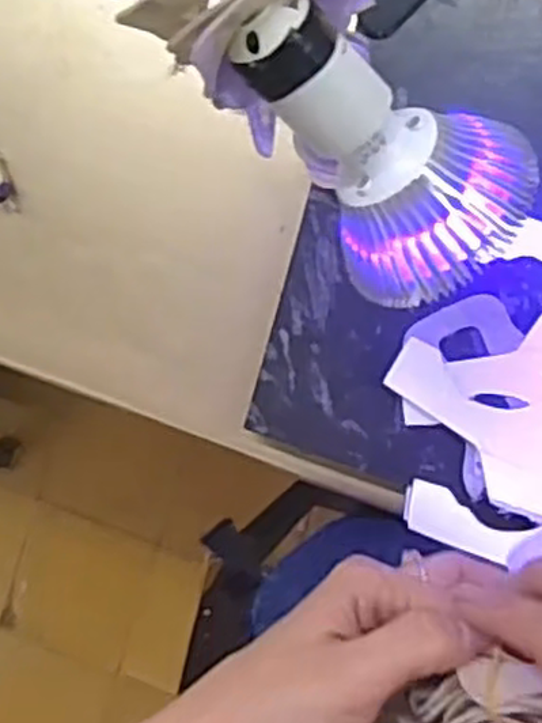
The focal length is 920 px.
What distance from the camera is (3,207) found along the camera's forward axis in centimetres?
63.6

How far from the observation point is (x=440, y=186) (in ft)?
1.112

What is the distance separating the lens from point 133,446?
1.444 meters

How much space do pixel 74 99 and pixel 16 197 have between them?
77 millimetres

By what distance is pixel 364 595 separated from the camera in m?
0.341

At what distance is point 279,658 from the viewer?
32.8 centimetres

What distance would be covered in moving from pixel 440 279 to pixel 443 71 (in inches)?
9.18

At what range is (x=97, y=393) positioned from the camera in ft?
2.107

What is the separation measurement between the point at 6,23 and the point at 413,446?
1.297 feet

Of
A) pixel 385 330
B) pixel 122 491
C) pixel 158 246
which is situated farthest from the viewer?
pixel 122 491

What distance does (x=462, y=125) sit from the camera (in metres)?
0.356

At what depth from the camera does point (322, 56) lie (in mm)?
313

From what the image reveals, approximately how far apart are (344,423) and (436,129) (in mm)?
260

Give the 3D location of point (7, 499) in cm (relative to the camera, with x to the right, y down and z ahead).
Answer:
(-39.0, 20.0, 146.0)

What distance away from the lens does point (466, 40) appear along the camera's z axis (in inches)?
20.71

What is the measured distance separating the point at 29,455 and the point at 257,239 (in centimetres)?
93.3

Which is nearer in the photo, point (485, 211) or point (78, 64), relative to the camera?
point (485, 211)

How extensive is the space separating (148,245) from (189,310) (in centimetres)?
5.2

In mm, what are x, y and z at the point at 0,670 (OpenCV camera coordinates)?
(-402, 458, 1501)

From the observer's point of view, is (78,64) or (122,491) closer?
(78,64)

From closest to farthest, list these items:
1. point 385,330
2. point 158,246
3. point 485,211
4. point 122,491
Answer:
point 485,211 < point 385,330 < point 158,246 < point 122,491

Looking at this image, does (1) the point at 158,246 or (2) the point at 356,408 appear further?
(1) the point at 158,246

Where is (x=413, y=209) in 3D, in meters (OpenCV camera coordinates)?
(0.055, -0.058, 0.347)
